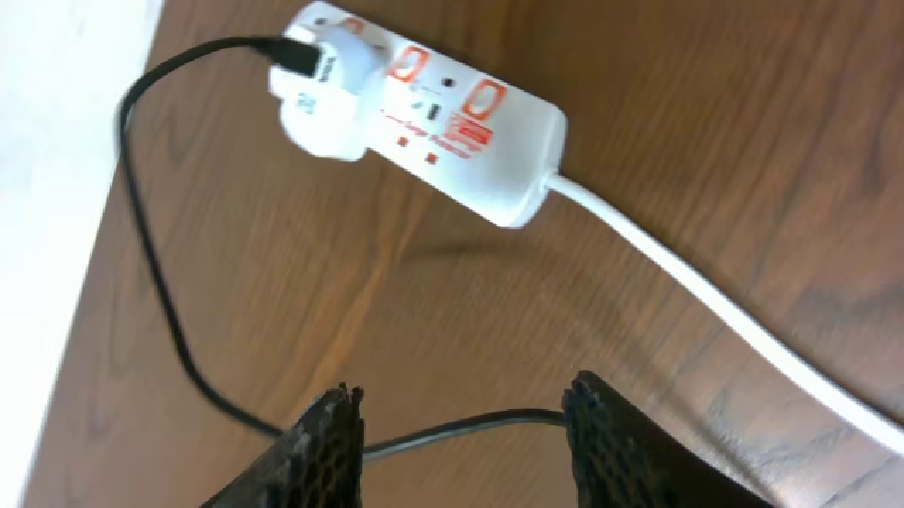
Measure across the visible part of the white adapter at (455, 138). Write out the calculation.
Real size ~ 13.3 cm
Endpoints: (315, 76), (546, 178)
Size in the image = sqrt((546 - 315)**2 + (178 - 76)**2) = 253 px
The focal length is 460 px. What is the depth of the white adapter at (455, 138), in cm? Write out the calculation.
Distance from the camera = focal length * real size / size in the image = 460 * 13.3 / 253 = 24.2 cm
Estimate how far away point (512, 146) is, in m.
0.225
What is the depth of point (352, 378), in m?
0.312
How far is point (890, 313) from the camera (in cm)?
17.7
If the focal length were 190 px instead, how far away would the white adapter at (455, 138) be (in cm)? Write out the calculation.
Distance from the camera = focal length * real size / size in the image = 190 * 13.3 / 253 = 10.0 cm
